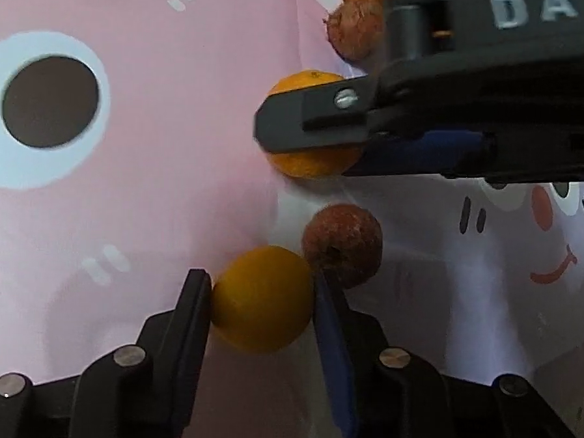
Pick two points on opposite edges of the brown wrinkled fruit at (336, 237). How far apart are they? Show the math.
True size ≈ 3.3 cm
Edges: (309, 220), (380, 265)
Size in pixels = √((380 − 309)² + (265 − 220)²) = 84 px
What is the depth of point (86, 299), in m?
0.128
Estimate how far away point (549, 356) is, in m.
0.207
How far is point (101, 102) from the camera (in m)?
0.148
